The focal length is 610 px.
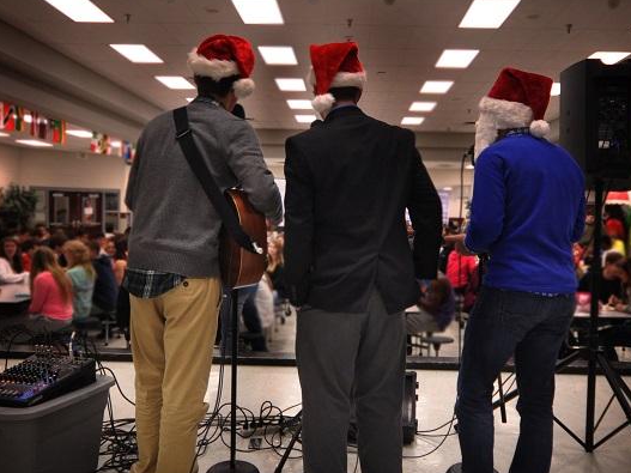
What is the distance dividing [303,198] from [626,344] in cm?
264

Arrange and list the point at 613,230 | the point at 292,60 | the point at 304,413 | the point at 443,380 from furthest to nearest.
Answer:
the point at 613,230 → the point at 292,60 → the point at 443,380 → the point at 304,413

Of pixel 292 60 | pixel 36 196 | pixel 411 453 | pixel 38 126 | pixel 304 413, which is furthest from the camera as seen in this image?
pixel 36 196

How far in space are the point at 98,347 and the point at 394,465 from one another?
378 centimetres

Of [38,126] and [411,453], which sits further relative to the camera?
[38,126]

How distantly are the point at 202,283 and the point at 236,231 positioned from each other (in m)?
0.23

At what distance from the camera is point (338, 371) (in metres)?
2.09

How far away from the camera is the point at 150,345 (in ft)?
7.57

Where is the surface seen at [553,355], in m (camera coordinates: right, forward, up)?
(0.87, 2.16, -0.43)

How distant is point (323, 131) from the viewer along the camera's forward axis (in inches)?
83.5

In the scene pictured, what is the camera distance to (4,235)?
25.0 ft

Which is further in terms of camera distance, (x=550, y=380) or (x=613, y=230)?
(x=613, y=230)

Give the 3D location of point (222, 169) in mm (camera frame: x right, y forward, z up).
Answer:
(-348, 2307, 249)

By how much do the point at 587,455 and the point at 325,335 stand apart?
1728 mm

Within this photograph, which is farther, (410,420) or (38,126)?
(38,126)

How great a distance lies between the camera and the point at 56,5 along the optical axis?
7034 mm

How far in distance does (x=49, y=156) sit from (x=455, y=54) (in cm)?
1382

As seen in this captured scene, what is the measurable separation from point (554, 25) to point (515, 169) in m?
5.78

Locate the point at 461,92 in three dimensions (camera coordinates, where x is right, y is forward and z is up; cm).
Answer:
(256, 1067, 250)

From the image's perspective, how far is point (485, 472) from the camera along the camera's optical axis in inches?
87.0

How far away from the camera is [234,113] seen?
2419mm

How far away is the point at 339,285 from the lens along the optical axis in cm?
206

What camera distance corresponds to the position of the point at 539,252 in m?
2.14
